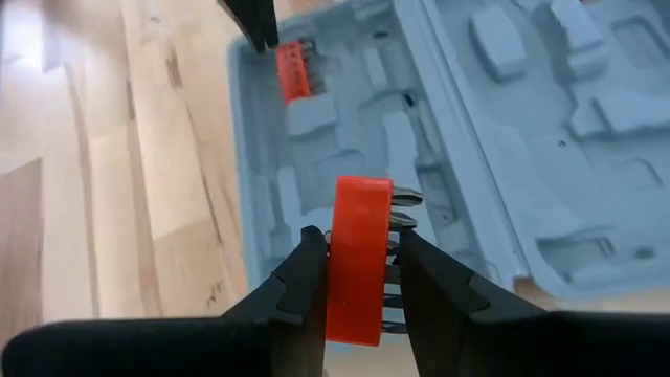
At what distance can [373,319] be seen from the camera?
9.5 cm

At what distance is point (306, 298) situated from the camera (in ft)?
0.210

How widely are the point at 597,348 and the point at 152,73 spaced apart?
31.8 cm

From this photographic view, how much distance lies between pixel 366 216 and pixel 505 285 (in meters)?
0.091

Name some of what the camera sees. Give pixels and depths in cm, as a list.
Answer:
- orange-red bit holder [358, 271]: 9.7 cm

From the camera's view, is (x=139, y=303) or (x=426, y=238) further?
(x=139, y=303)

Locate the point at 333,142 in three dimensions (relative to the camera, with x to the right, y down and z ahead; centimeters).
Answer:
(0.0, -2.8, 19.9)

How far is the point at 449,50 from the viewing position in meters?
0.207

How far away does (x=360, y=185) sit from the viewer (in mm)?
101

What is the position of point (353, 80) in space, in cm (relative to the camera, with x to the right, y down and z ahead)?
(1.3, -7.0, 21.6)

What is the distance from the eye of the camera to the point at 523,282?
16.6 centimetres

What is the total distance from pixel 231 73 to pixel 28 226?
0.636 ft

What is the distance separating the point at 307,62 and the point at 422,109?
3.19 inches

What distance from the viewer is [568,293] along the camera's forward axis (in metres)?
0.149

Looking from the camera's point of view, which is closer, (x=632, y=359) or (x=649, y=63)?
(x=632, y=359)

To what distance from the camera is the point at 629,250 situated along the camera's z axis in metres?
0.160

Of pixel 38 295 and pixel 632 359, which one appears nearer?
pixel 632 359

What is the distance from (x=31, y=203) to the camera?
0.260m
